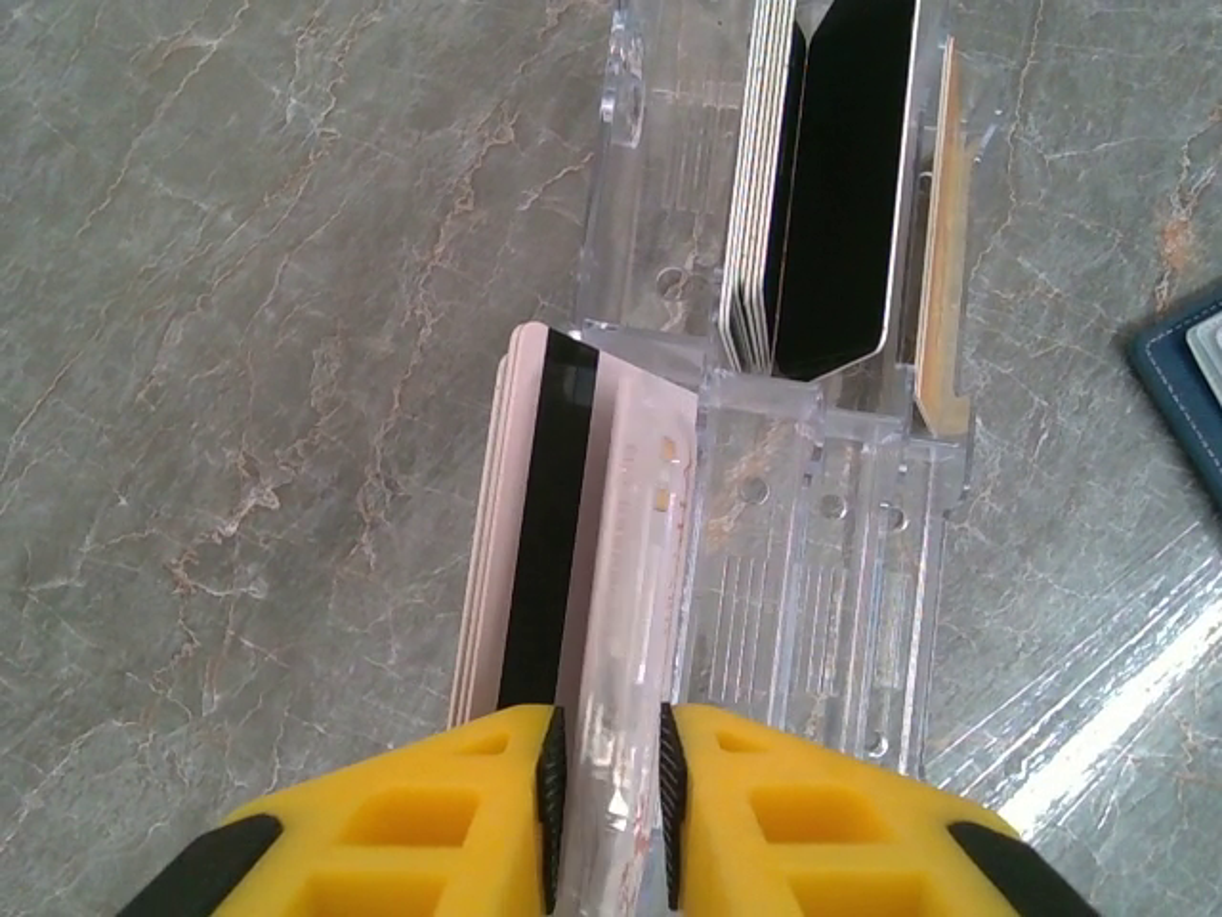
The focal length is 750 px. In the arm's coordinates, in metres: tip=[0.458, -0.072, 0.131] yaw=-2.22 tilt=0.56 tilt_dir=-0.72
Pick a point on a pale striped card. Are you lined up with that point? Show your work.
Pale striped card: at (547, 554)
Spot straight below the gripper: (600, 632)
Error right in the image ≈ -0.008 m
Error up in the image ≈ 0.023 m
Image right, in the arm's axes = (cos(yaw), sin(yaw)) = (cos(-2.22), sin(-2.22)) = (-0.605, -0.797)
Image up, in the arm's axes = (-sin(yaw), cos(yaw)) = (0.797, -0.605)
Move = error right · image right + error up · image up = -0.008 · (-0.605, -0.797) + 0.023 · (0.797, -0.605) = (0.023, -0.008) m
Goal = tip + move = (0.458, -0.072) + (0.023, -0.008) = (0.481, -0.080) m
Length of the move = √(0.023² + (-0.008)²) = 0.024 m
Lined up (within 0.02 m)? 0.024 ≥ 0.02, so no
